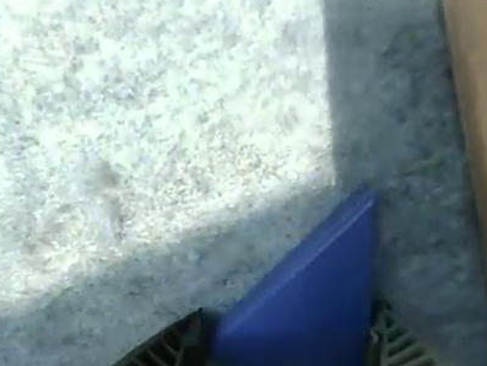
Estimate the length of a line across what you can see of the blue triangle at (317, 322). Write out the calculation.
True size ≈ 3.1 cm
Edges: (221, 316), (371, 326)
Apparent size = √((371 − 221)² + (326 − 316)²) = 150 px
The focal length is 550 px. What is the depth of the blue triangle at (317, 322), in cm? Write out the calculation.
Depth = focal length × true size ÷ apparent size = 550 × 3.1 ÷ 150 = 11.4 cm
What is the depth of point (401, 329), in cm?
11.3
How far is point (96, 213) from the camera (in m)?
0.108
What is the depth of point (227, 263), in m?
0.114
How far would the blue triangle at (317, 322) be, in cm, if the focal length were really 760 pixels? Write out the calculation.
Depth = focal length × true size ÷ apparent size = 760 × 3.1 ÷ 150 = 15.7 cm
